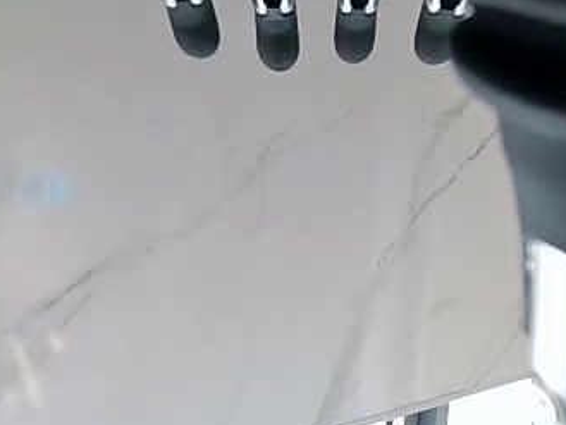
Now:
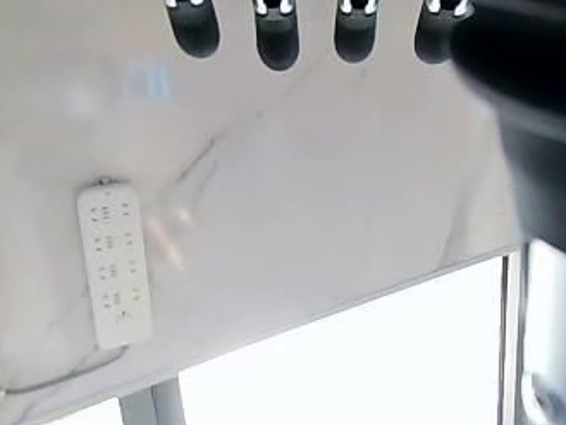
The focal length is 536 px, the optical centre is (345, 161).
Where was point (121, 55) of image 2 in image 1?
[14, 175]
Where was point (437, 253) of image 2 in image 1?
[313, 414]
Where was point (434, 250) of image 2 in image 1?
[308, 411]
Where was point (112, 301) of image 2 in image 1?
out of view
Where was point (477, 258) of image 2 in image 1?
[356, 423]
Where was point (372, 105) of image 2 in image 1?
[264, 253]
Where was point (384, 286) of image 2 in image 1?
out of view
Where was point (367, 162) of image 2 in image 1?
[251, 309]
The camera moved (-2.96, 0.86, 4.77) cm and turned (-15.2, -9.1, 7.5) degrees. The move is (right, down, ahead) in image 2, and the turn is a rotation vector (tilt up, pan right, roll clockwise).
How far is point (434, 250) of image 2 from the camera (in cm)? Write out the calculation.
Match in image 1: (308, 411)
Lens distortion: small
Corrected for the turn = (308, 411) rotated by (15.2, 9.1, -7.5) degrees = (415, 252)
Shift in x = 415 - 434 = -19 px
Pixels from centre = 415 - 345 = 70 px
Depth = (focal length · move right - pixels from centre · move ahead) / shift = (536 · (-2.96) - 70 · 4.77) / (-19) = (-1586.56 - 333.9) / (-19) = -1920.46 / (-19) = 101.1 cm
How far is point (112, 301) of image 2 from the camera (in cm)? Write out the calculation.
Match in image 1: out of view, so can't triangulate
Estimated depth ≈ 70.5 cm
